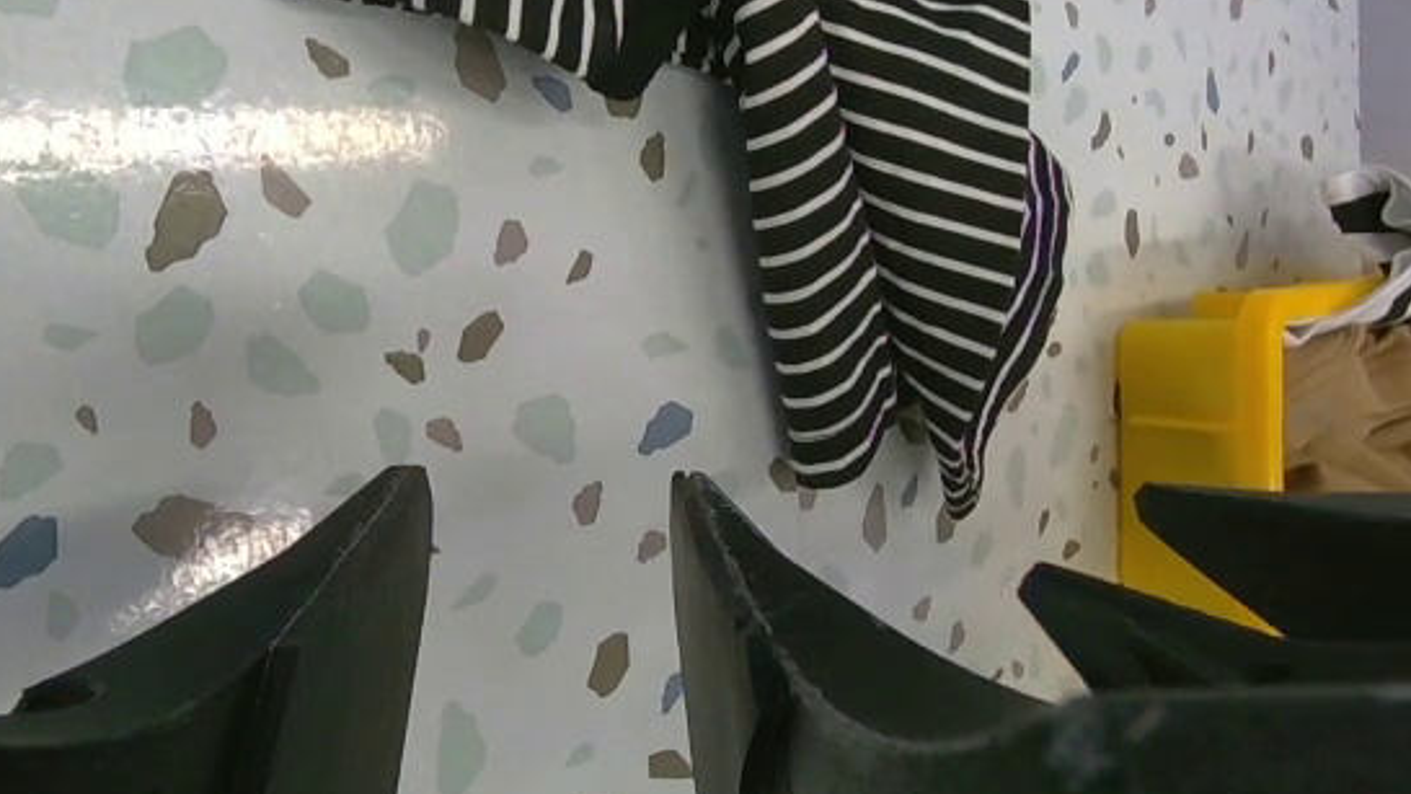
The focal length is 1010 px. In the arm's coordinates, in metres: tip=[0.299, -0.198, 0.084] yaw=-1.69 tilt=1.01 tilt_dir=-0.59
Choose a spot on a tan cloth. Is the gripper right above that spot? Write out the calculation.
Tan cloth: pixel (1352, 373)
Going straight down, the gripper lands at: (345, 445)
Error right in the picture ≈ 0.397 m
Error up in the picture ≈ 0.010 m
Picture right, in the arm's axes = (cos(yaw), sin(yaw)) = (cos(-1.69), sin(-1.69)) = (-0.119, -0.993)
Picture up, in the arm's axes = (-sin(yaw), cos(yaw)) = (0.993, -0.119)
Move = error right * picture right + error up * picture up = 0.397 * (-0.119, -0.993) + 0.010 * (0.993, -0.119) = (-0.037, -0.395) m
New position = tip + move = (0.299, -0.198) + (-0.037, -0.395) = (0.262, -0.593) m
Distance to move = sqrt((-0.037)^2 + (-0.395)^2) = 0.397 m
Lined up (within 0.02 m)? 0.397 >= 0.02, so no
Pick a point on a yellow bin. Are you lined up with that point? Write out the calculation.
Yellow bin: pixel (1197, 378)
Going straight down, the gripper lands at: (345, 445)
Error right in the picture ≈ 0.327 m
Error up in the picture ≈ 0.009 m
Picture right, in the arm's axes = (cos(yaw), sin(yaw)) = (cos(-1.69), sin(-1.69)) = (-0.119, -0.993)
Picture up, in the arm's axes = (-sin(yaw), cos(yaw)) = (0.993, -0.119)
Move = error right * picture right + error up * picture up = 0.327 * (-0.119, -0.993) + 0.009 * (0.993, -0.119) = (-0.030, -0.326) m
New position = tip + move = (0.299, -0.198) + (-0.030, -0.326) = (0.269, -0.524) m
Distance to move = sqrt((-0.030)^2 + (-0.326)^2) = 0.327 m
Lined up (within 0.02 m)? 0.327 >= 0.02, so no
